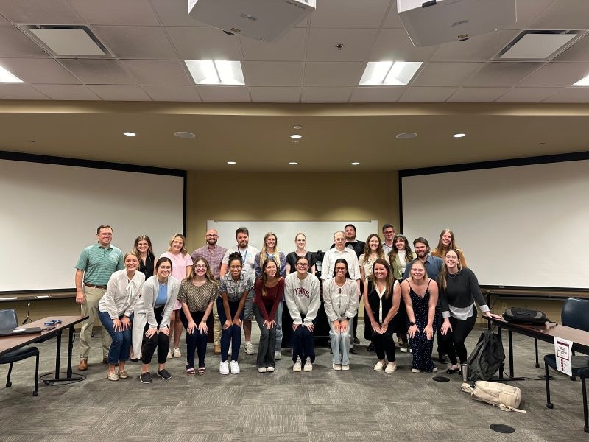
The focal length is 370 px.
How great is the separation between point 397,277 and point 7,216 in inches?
238

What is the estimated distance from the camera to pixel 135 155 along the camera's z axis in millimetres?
6141

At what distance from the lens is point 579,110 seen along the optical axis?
4.41 m

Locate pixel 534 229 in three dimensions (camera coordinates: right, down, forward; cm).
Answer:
(409, 14, 630)

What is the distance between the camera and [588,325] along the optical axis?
11.3 ft

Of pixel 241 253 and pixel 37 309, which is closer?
pixel 241 253

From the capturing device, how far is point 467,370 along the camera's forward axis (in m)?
3.67

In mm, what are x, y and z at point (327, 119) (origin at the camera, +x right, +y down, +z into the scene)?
(394, -1219, 4441)

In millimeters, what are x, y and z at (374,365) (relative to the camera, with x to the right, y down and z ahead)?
(911, 1650, 4207)

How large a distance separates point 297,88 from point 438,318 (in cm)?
300

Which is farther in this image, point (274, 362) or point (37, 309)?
point (37, 309)

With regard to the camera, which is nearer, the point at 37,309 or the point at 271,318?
the point at 271,318

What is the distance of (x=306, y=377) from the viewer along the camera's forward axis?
3.79 meters

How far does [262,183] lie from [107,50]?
175 inches

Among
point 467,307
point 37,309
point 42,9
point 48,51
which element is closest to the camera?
point 42,9

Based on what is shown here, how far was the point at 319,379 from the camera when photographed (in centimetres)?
373

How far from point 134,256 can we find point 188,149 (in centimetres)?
250

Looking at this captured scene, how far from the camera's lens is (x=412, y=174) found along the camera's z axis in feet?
23.9

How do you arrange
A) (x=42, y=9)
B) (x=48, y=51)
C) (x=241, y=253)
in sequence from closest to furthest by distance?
1. (x=42, y=9)
2. (x=48, y=51)
3. (x=241, y=253)

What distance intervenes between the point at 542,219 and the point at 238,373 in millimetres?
5589

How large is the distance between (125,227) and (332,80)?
482cm

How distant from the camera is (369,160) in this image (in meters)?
6.52

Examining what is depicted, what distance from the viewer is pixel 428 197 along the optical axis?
7.14 m
